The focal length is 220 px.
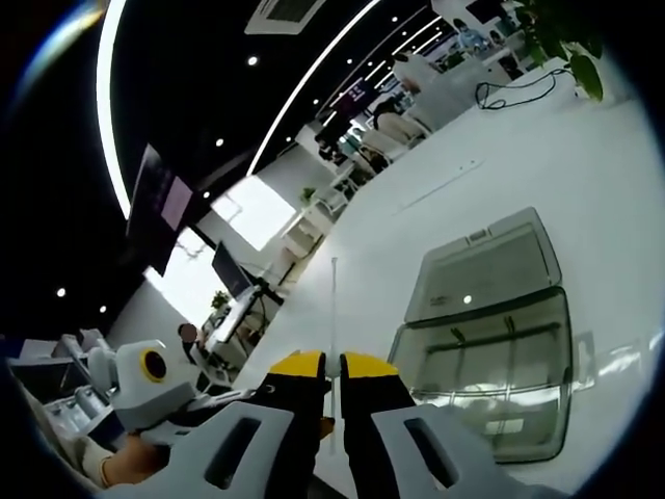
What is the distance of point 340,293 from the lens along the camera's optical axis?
49.5 centimetres

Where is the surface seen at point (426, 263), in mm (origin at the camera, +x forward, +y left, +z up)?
(273, -124, -12)

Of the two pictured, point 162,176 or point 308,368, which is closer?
point 308,368

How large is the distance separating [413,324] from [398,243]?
0.262 m

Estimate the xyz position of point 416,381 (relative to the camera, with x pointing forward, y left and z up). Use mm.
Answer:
(189, -86, -132)

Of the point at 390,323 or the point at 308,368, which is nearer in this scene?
the point at 308,368

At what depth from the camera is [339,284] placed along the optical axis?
1.756 feet

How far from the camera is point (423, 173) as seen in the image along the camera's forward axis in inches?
24.12

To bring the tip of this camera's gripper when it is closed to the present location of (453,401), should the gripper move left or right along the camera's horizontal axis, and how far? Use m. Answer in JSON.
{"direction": "right", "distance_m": 0.102}

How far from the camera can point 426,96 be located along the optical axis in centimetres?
80.5

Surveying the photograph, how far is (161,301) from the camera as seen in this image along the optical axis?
3.654 metres

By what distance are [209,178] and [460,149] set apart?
5119 millimetres

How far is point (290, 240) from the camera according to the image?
4.897 m

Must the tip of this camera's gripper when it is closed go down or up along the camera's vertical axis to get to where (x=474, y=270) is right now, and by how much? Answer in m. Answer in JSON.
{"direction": "up", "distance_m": 0.044}

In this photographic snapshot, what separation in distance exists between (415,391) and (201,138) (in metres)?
4.445

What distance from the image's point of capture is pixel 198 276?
13.821ft

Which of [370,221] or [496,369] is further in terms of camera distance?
[370,221]

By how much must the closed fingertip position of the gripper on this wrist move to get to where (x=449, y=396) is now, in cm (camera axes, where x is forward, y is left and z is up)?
(2.2, -10.1, -6.7)

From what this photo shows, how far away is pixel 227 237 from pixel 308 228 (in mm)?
2002

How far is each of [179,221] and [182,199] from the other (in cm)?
11.1

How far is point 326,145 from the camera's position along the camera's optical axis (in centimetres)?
403.7

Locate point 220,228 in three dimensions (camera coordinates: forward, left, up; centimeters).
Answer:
(484.2, 274.1, 63.8)

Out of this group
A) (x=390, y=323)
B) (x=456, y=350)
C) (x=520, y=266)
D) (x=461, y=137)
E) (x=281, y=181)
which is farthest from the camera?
(x=281, y=181)

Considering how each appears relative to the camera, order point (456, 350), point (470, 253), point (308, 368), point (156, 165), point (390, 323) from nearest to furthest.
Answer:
point (308, 368) → point (456, 350) → point (470, 253) → point (390, 323) → point (156, 165)

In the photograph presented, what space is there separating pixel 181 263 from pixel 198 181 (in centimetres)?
187.8

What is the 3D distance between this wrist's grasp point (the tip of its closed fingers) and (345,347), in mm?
227

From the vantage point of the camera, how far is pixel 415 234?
1.351 ft
